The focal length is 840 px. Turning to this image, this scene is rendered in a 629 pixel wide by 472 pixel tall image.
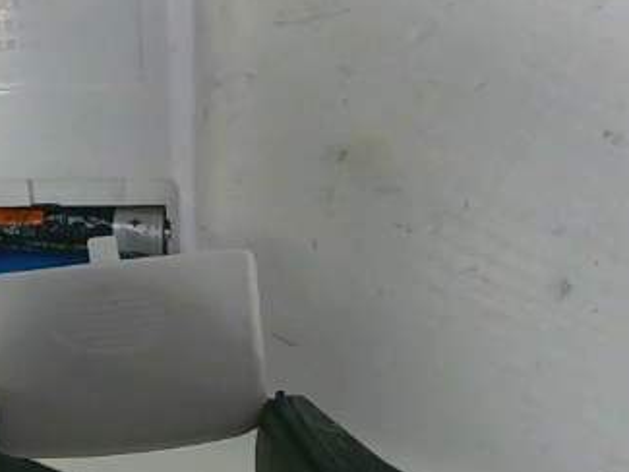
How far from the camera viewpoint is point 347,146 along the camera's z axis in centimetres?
16.7

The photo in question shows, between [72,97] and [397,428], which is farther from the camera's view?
[397,428]

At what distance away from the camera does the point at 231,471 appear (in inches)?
7.70

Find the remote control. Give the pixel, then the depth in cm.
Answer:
(22, 8), 13.2 cm

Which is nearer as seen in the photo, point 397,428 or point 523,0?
point 523,0

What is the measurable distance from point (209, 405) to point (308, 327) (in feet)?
0.152

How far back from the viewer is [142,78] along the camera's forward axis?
0.140 metres

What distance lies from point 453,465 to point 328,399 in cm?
3.5

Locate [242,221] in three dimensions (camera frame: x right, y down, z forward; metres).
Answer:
(-0.015, -0.003, 0.171)

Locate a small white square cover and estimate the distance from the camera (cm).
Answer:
(111,345), 13.4 cm

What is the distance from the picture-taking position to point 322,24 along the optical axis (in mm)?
158

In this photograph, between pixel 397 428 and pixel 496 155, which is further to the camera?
pixel 397 428

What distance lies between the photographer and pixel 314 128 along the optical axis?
0.165 m

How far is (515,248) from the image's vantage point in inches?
7.14

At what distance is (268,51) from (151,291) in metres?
0.052

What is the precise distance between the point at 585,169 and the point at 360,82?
48 mm

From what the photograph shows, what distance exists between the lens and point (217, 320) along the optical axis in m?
0.136

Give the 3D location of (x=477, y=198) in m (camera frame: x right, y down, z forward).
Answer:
(0.031, -0.007, 0.176)

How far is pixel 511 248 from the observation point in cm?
18.1
